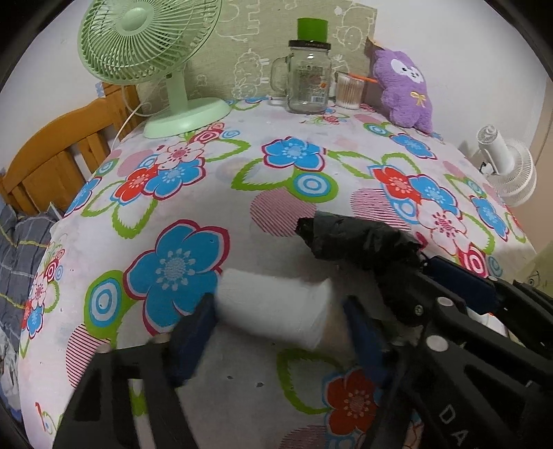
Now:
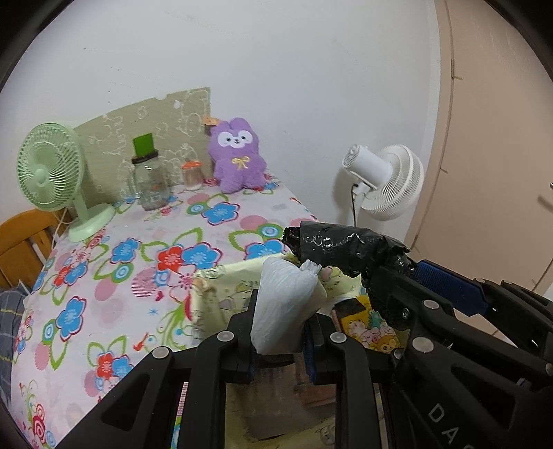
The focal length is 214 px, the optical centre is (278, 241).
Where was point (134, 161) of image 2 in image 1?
[296, 42]
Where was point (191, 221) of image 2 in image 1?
[384, 142]
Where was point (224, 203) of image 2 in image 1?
[407, 135]
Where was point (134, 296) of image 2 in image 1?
hidden
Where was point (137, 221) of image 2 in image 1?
[287, 121]
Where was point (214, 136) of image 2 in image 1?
[384, 59]
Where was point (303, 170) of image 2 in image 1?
[439, 130]
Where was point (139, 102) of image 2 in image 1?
out of view
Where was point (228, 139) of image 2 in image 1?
[404, 69]
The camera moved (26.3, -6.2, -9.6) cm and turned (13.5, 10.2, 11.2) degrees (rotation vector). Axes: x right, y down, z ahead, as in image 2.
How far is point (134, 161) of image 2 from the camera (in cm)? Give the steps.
Same point in image 1: (296, 42)
Lens distortion: too large to triangulate
Depth by eye ≈ 38.2 cm
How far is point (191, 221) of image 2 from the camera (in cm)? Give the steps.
Same point in image 1: (384, 142)
Lens distortion: too large to triangulate
Depth by eye ≈ 41.2 cm
